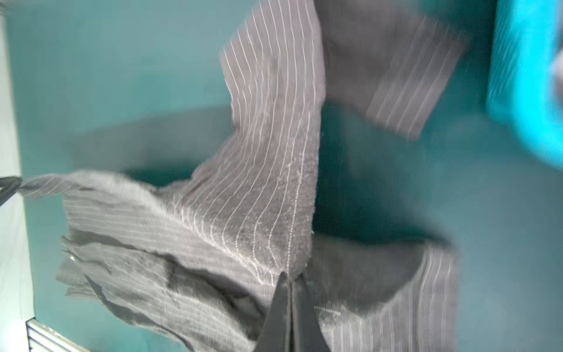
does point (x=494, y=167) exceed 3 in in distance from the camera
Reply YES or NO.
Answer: YES
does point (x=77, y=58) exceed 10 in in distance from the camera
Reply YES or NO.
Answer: YES
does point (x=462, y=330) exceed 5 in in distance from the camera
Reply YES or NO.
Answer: YES
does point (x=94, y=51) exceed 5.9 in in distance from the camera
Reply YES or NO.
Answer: YES
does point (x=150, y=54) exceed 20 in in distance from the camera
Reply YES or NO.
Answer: NO
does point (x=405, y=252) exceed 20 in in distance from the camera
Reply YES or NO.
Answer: NO
